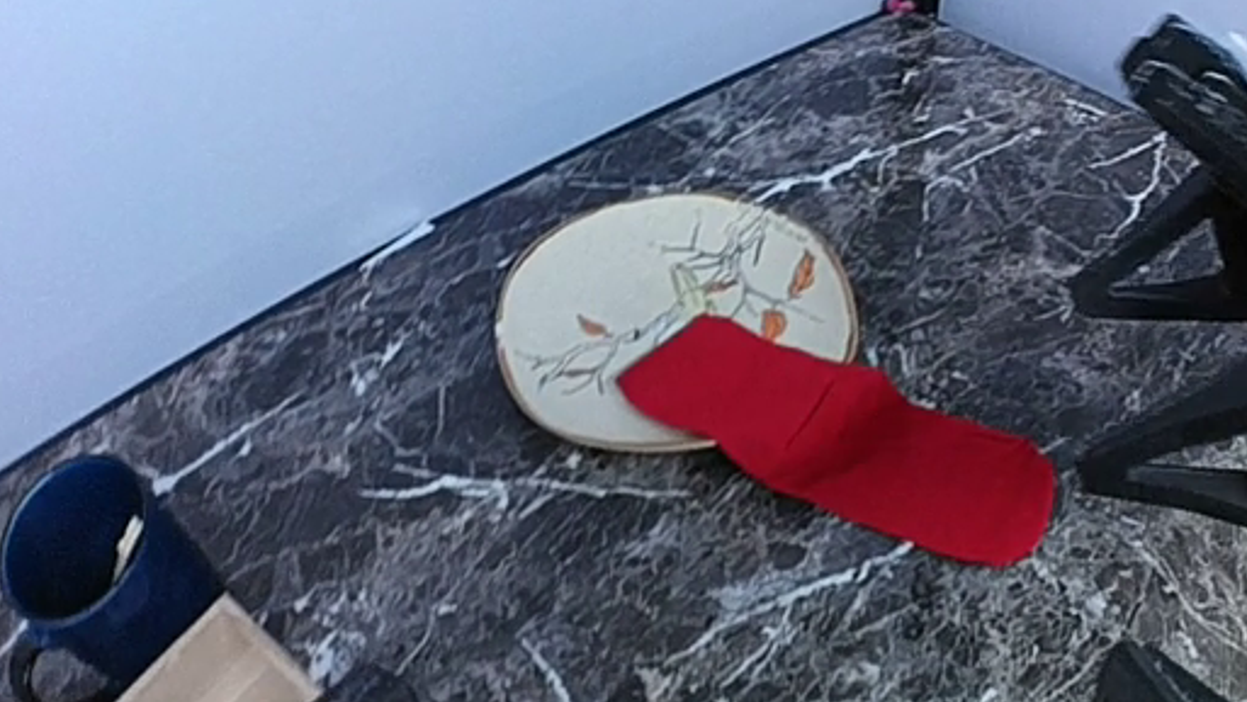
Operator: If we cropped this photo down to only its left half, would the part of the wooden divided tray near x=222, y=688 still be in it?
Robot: yes
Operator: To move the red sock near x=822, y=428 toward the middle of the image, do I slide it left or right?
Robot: left
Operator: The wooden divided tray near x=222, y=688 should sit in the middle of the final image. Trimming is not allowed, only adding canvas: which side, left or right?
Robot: left
